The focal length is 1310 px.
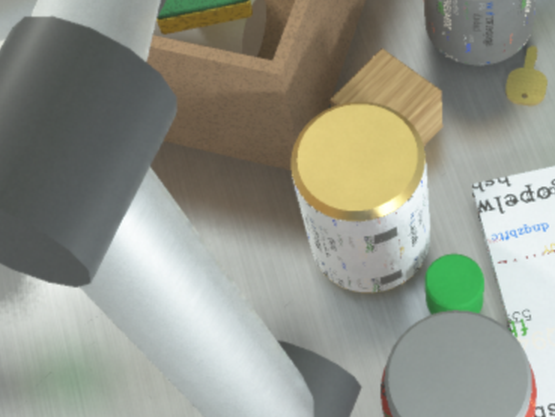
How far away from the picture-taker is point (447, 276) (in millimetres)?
763

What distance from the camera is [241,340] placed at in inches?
20.15

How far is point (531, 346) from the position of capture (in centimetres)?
75.6

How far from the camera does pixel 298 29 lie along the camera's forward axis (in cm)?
74.4

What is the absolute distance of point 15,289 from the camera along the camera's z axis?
0.829m

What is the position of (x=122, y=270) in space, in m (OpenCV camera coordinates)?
(-0.051, 0.020, 0.436)

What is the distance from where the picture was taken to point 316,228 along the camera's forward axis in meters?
0.735

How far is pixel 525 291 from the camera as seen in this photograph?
0.771 meters

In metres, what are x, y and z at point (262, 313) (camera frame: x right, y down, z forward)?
(-0.009, 0.064, 0.800)

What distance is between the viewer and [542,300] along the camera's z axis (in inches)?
30.20

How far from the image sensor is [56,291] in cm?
82.5
